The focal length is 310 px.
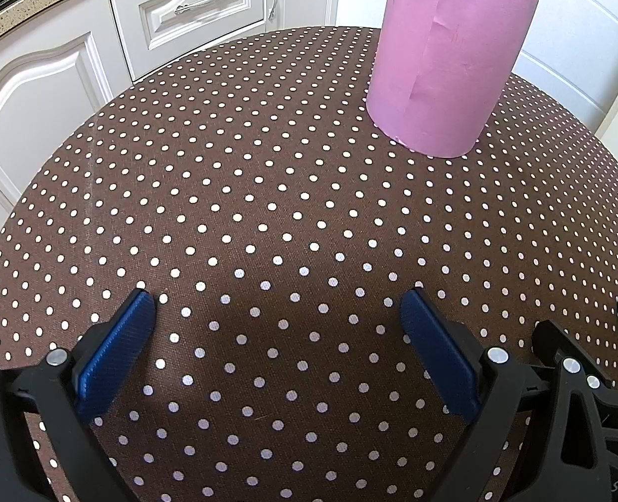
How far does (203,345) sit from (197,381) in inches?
0.56

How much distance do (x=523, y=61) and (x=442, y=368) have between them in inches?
40.15

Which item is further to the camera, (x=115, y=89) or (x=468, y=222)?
(x=115, y=89)

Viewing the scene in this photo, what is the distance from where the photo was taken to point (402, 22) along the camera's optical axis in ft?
0.380

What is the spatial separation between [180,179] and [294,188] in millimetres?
57

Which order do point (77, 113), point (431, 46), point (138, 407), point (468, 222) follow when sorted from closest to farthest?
point (138, 407), point (431, 46), point (468, 222), point (77, 113)

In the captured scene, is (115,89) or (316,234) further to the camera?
(115,89)

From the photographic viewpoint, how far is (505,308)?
12.6cm

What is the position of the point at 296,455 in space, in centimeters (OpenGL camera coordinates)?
(-0.2, -7.4, -9.2)

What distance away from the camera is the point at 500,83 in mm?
121

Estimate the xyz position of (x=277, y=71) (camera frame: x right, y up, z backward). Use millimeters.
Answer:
(-21, 129, -194)

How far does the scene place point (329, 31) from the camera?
24.0 centimetres

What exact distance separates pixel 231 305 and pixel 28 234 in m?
0.122

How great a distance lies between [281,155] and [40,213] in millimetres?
142

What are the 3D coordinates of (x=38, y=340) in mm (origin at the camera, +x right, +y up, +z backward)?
(-116, -46, -92)

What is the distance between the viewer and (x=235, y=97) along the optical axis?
0.175 m

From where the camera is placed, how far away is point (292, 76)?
193mm

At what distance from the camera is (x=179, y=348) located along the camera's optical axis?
0.106 meters

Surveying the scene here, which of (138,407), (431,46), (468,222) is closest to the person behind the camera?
(138,407)

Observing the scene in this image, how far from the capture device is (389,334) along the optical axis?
11.8cm

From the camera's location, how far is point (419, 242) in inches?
5.49

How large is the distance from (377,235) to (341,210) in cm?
2.0

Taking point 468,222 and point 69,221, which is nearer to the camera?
point 69,221
